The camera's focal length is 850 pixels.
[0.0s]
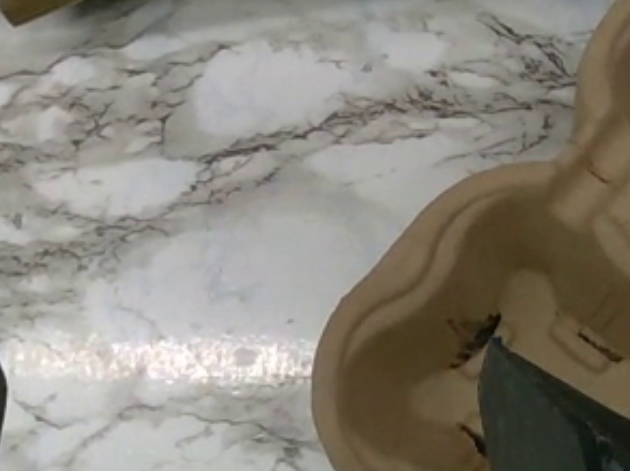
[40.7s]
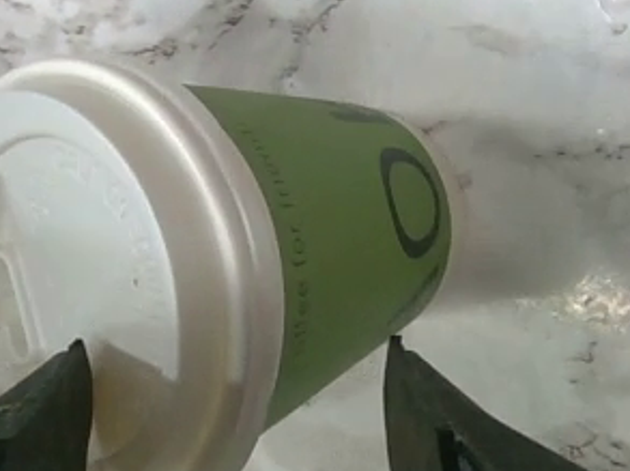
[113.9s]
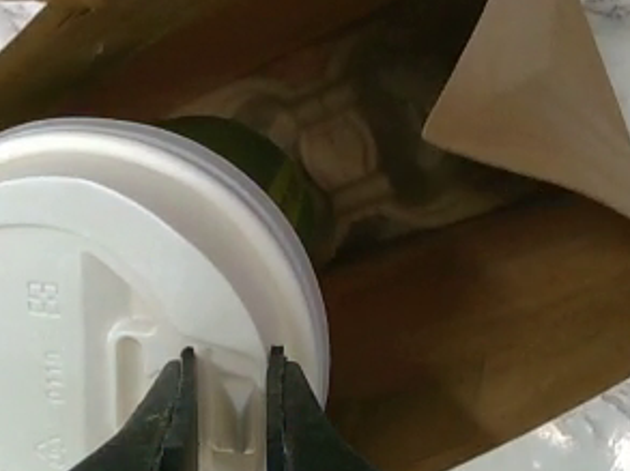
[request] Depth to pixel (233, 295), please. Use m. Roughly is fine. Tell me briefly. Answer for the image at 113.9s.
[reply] 0.14 m or so.
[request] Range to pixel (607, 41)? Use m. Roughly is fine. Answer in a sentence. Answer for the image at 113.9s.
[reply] Its depth is about 0.43 m.
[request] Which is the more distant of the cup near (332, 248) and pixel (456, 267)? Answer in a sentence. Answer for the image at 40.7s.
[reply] Pixel (456, 267), it's more distant.
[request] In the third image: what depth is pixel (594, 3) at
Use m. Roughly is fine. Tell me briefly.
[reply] Roughly 0.43 m from the viewpoint.
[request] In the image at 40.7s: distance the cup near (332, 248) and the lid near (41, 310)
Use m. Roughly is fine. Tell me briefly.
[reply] About 0.05 m, straight-line.
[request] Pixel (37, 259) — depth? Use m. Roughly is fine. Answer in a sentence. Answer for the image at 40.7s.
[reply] It's roughly 0.15 m from the lens.
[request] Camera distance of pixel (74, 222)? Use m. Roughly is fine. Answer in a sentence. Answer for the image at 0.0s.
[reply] It's 0.36 m away.
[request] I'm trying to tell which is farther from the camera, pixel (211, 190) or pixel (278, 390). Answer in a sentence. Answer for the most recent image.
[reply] The farther one is pixel (211, 190).
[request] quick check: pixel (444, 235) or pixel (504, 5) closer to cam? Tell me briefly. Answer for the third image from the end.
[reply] Closer: pixel (444, 235)
